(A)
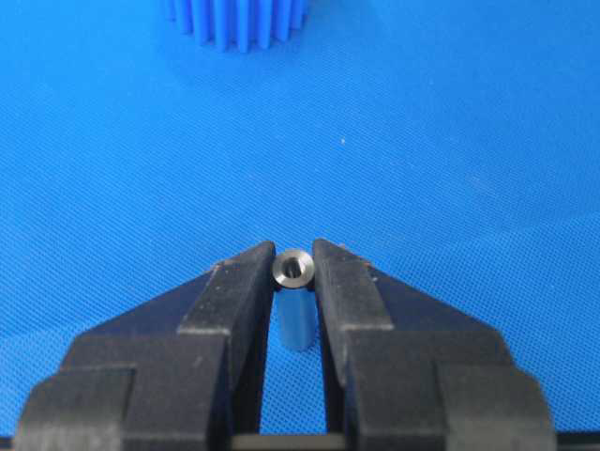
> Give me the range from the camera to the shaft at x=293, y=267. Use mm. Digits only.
156
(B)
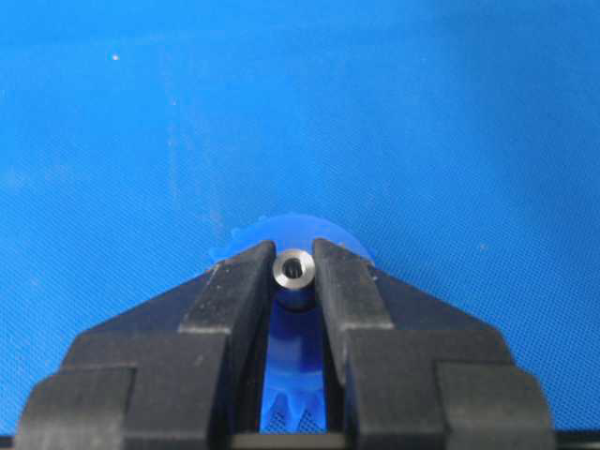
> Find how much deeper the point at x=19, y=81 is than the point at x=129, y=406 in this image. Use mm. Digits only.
177
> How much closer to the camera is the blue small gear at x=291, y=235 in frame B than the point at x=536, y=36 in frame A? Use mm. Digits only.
94
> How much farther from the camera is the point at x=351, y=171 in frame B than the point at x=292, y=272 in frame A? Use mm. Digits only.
81
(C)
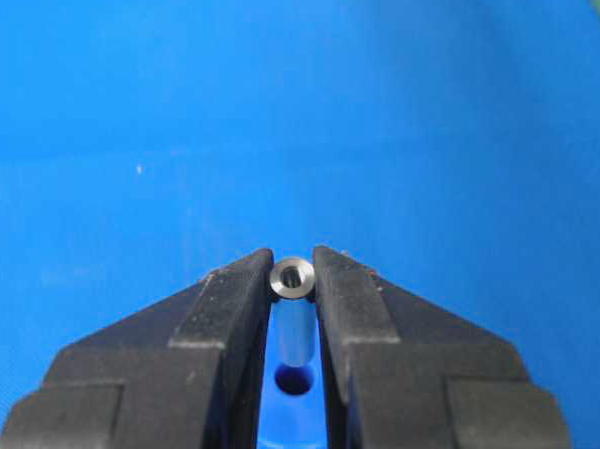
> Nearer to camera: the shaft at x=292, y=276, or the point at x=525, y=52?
shaft at x=292, y=276
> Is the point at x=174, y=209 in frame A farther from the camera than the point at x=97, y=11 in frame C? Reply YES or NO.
NO
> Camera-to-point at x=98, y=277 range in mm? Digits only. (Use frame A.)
202
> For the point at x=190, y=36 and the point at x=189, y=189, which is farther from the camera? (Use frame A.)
point at x=190, y=36
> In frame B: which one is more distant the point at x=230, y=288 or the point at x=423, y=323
point at x=230, y=288
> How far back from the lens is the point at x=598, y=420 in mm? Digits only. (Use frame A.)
190
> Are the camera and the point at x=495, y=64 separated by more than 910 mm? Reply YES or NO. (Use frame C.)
NO
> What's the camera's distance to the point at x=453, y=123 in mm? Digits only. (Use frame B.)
252
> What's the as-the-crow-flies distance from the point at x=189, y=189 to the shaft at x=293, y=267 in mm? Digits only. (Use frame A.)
80
